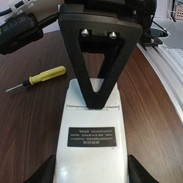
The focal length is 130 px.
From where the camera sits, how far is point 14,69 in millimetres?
331

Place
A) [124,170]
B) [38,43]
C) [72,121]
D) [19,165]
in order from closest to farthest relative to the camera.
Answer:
[124,170]
[72,121]
[19,165]
[38,43]

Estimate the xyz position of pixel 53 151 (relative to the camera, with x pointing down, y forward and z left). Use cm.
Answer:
(8.3, 16.0, 5.3)

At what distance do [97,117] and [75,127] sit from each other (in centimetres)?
2.0

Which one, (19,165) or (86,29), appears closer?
(86,29)

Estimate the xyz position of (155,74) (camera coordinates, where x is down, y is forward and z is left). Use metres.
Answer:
(-0.036, 0.240, -0.131)

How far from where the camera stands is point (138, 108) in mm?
191

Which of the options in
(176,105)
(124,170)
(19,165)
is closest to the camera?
(124,170)

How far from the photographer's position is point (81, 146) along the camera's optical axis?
0.088 m

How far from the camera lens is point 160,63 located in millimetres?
261

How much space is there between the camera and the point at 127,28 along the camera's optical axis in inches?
3.43

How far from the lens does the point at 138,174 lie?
0.064 m

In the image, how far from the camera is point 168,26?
42.3 centimetres

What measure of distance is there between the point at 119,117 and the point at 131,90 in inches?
4.89

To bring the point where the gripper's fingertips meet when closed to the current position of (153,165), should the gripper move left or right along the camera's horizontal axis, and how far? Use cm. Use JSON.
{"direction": "right", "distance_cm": 7.8}

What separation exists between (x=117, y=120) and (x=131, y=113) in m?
0.094

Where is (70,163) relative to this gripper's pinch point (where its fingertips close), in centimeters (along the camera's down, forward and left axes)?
(-0.6, -1.3, 1.4)

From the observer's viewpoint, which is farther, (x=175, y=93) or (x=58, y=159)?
(x=175, y=93)

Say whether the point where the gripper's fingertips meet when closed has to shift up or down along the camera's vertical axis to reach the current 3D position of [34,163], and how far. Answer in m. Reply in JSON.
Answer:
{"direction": "down", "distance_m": 0.044}

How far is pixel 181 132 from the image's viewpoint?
0.496 feet

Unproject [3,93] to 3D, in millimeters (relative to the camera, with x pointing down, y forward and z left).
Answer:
(3, 263, 216)

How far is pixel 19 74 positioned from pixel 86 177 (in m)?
0.314

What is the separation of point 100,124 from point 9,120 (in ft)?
0.640

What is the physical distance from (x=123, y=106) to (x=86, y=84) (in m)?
0.112

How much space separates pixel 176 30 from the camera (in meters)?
0.392

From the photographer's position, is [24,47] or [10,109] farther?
[24,47]

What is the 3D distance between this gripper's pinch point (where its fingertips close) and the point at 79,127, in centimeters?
3.0
